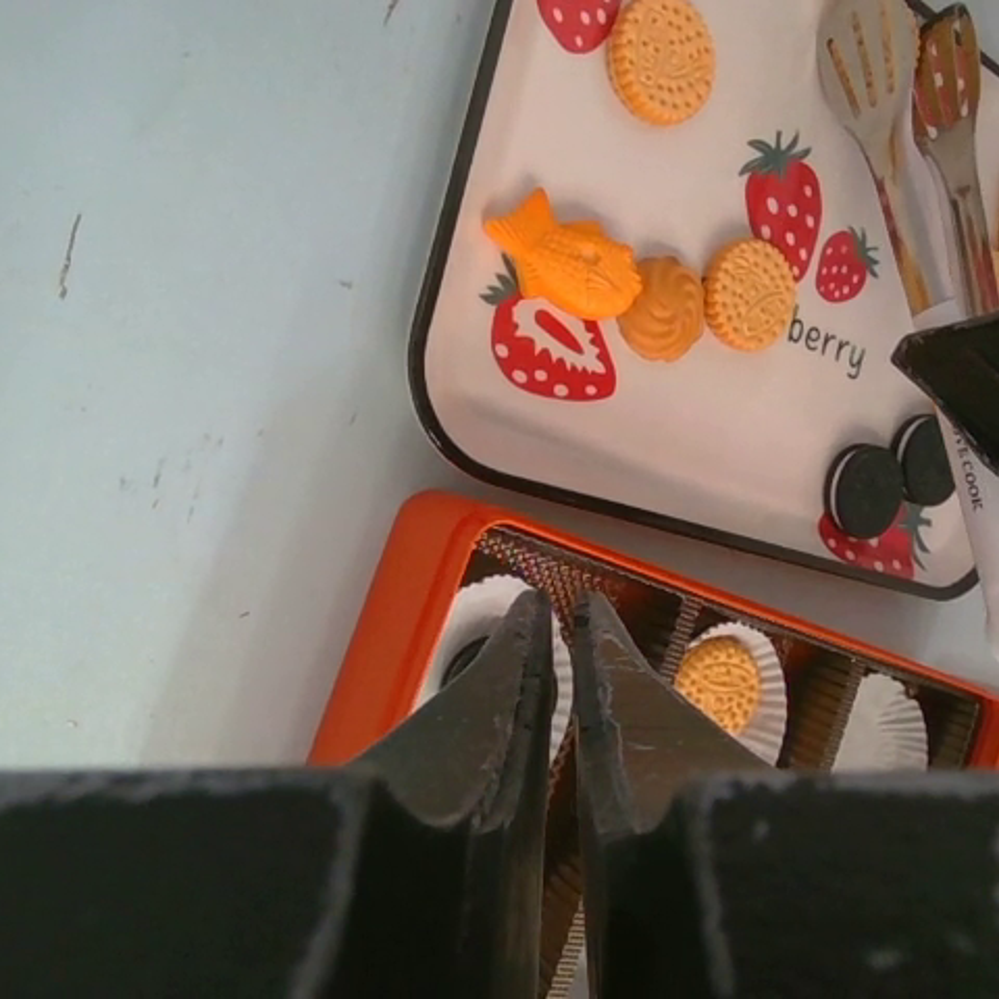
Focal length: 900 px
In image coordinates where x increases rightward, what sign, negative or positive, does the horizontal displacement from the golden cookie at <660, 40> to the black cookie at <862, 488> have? Positive
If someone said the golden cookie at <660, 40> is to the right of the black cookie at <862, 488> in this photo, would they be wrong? Yes
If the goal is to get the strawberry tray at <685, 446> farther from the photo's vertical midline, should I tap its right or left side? Left
